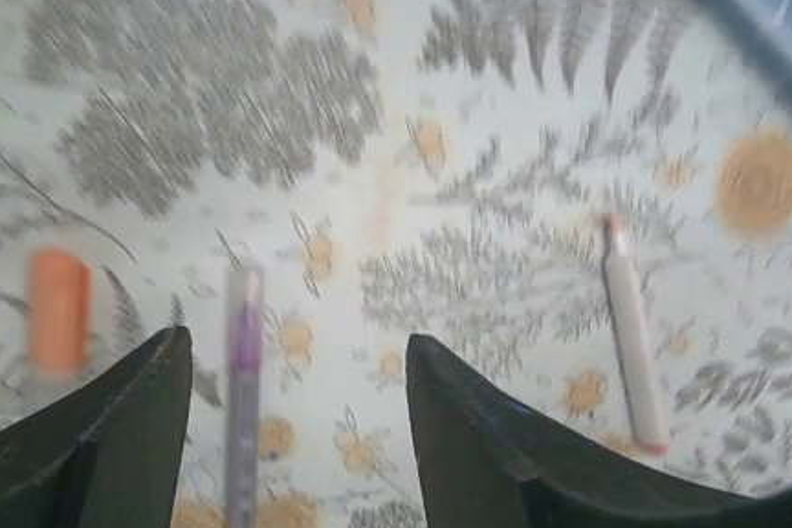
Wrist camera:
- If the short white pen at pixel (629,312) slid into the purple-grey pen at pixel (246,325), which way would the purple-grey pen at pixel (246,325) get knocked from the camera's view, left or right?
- Left
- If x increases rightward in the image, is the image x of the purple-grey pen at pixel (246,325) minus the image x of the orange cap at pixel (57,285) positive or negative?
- Positive
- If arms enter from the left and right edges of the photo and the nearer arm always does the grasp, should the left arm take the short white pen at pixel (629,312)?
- No
